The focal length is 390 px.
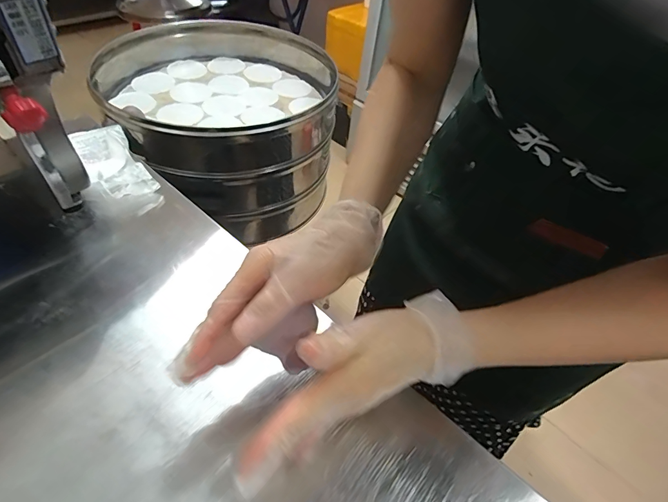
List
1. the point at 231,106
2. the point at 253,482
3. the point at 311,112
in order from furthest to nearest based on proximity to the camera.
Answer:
the point at 231,106
the point at 311,112
the point at 253,482

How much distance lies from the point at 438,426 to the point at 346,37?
6.063 feet

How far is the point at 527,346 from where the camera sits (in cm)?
27.9

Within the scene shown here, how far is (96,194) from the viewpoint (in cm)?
48.3

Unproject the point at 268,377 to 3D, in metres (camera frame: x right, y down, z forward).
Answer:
(-0.061, 0.116, 0.352)

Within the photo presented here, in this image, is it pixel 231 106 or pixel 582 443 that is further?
pixel 582 443

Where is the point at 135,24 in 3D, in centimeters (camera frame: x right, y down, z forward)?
(-104.7, -118.8, 198.3)

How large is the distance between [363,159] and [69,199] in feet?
1.22

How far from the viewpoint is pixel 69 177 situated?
44.4cm

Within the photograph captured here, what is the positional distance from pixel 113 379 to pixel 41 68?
0.995ft

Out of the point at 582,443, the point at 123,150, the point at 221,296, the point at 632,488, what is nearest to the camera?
the point at 221,296

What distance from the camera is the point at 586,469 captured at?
3.973 feet

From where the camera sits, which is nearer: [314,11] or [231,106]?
[231,106]

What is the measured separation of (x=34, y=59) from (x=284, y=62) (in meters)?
0.78

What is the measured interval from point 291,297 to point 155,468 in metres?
0.18

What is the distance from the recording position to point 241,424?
0.33 m

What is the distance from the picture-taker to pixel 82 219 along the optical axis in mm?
469

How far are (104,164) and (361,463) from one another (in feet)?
1.60

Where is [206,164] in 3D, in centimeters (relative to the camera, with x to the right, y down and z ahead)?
(-26.6, -18.0, 78.9)

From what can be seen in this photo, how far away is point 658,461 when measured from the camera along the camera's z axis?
1179 mm

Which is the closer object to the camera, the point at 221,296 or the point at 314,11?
the point at 221,296

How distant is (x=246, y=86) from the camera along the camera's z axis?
3.096 ft

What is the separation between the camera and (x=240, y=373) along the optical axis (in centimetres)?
35.3
